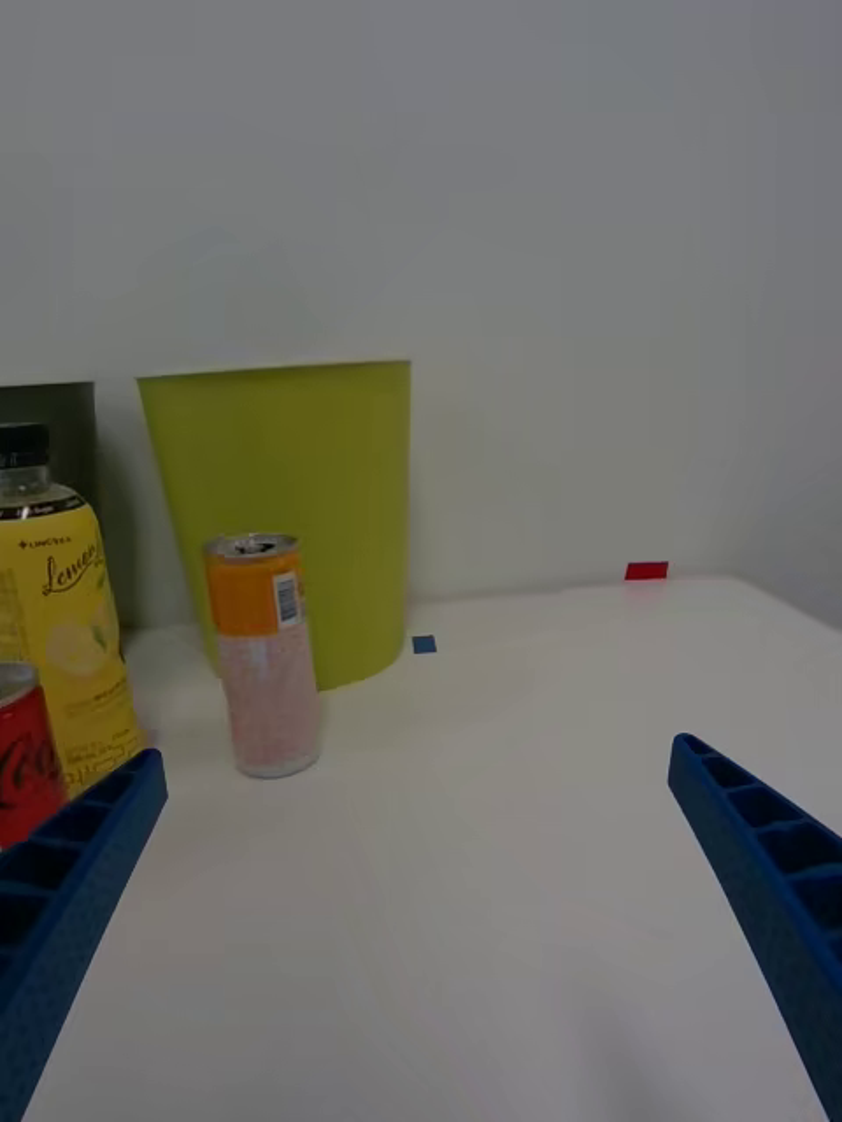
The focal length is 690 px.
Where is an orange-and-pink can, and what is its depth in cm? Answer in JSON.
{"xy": [258, 609], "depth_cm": 36.3}
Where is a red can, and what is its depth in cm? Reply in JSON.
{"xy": [30, 774], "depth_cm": 28.2}
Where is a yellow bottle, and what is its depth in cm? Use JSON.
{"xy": [57, 602], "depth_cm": 34.5}
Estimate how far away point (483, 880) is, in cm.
30.8
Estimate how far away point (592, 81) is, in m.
0.547
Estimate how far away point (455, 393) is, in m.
0.623
